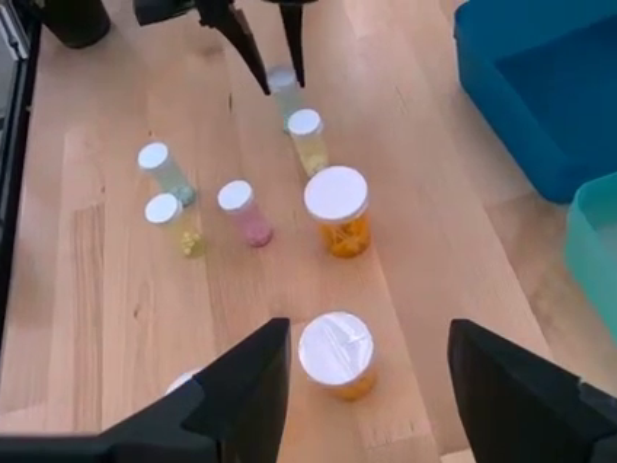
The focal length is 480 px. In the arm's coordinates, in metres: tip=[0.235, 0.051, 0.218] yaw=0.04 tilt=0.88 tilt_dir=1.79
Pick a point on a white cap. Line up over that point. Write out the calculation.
White cap: at (335, 342)
Going straight down, the gripper lands at: (420, 458)
Offset right in the image ≈ -0.043 m
Offset up in the image ≈ 0.059 m
Image right, in the arm's axes = (cos(yaw), sin(yaw)) = (cos(0.04), sin(0.04)) = (0.999, 0.040)
Image up, in the arm's axes = (-sin(yaw), cos(yaw)) = (-0.040, 0.999)
Move = offset right · image right + offset up · image up = -0.043 · (0.999, 0.040) + 0.059 · (-0.040, 0.999) = (-0.045, 0.057) m
New position = tip + move = (0.235, 0.051) + (-0.045, 0.057) = (0.190, 0.108) m
Distance to move = √((-0.045)² + 0.057²) = 0.073 m
Lined up before moving (within 0.02 m)? 0.073 ≥ 0.02, so no
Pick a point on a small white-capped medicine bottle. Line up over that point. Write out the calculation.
Small white-capped medicine bottle: at (306, 125)
Going straight down, the gripper lands at: (420, 458)
Offset right in the image ≈ -0.066 m
Offset up in the image ≈ 0.236 m
Image right, in the arm's axes = (cos(yaw), sin(yaw)) = (cos(0.04), sin(0.04)) = (0.999, 0.040)
Image up, in the arm's axes = (-sin(yaw), cos(yaw)) = (-0.040, 0.999)
Move = offset right · image right + offset up · image up = -0.066 · (0.999, 0.040) + 0.236 · (-0.040, 0.999) = (-0.075, 0.233) m
New position = tip + move = (0.235, 0.051) + (-0.075, 0.233) = (0.160, 0.284) m
Distance to move = √((-0.075)² + 0.233²) = 0.245 m
Lined up before moving (within 0.02 m)? 0.245 ≥ 0.02, so no
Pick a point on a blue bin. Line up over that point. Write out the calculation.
Blue bin: at (607, 82)
Going straight down, the gripper lands at: (420, 458)
Offset right in the image ≈ 0.191 m
Offset up in the image ≈ 0.308 m
Image right, in the arm's axes = (cos(yaw), sin(yaw)) = (cos(0.04), sin(0.04)) = (0.999, 0.040)
Image up, in the arm's axes = (-sin(yaw), cos(yaw)) = (-0.040, 0.999)
Move = offset right · image right + offset up · image up = 0.191 · (0.999, 0.040) + 0.308 · (-0.040, 0.999) = (0.178, 0.315) m
New position = tip + move = (0.235, 0.051) + (0.178, 0.315) = (0.413, 0.366) m
Distance to move = √(0.178² + 0.315²) = 0.362 m
Lined up before moving (within 0.02 m)? 0.362 ≥ 0.02, so no
